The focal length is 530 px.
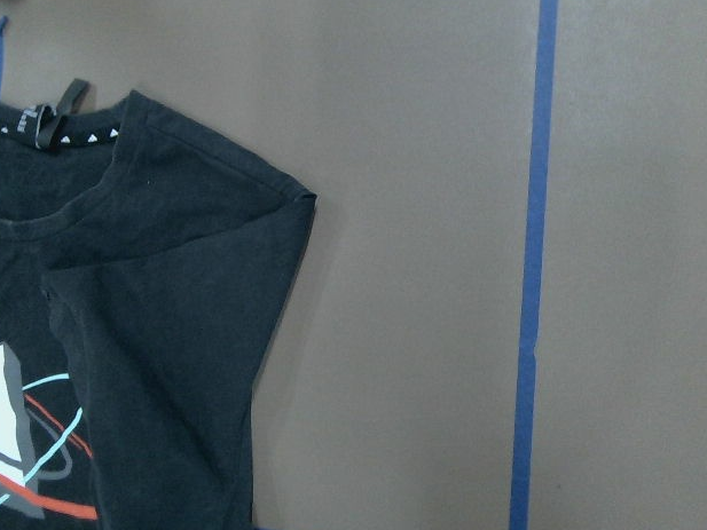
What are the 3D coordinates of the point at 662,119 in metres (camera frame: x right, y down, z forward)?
(0.176, -0.083, 0.301)

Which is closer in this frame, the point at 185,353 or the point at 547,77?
the point at 547,77

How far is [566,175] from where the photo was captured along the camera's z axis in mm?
310

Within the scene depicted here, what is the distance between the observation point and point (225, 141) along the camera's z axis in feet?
1.161

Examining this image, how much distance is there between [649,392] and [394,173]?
192mm

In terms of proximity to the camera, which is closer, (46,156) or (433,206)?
(433,206)

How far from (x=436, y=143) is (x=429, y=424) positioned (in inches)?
6.74

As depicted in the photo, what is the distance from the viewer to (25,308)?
383 mm

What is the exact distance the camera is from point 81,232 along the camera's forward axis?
1.229 ft

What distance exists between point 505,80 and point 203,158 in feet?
0.660

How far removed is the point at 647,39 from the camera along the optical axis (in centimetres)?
30.6

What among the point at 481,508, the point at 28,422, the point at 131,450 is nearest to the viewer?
the point at 481,508

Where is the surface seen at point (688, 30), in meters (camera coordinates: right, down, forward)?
(0.191, -0.134, 0.302)

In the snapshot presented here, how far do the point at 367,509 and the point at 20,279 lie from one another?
11.58 inches

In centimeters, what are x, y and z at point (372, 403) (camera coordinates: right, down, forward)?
(1.2, 8.5, 32.5)

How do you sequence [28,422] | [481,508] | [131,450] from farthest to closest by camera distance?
[28,422]
[131,450]
[481,508]

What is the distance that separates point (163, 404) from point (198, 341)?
0.045 m

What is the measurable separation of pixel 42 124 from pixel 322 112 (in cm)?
20.8

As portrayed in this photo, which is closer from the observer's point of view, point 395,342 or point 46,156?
point 395,342

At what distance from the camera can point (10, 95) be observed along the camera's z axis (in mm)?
402

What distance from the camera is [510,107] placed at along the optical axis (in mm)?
320

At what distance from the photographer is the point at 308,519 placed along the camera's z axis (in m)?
0.326

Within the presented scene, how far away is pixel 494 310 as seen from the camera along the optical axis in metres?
0.314
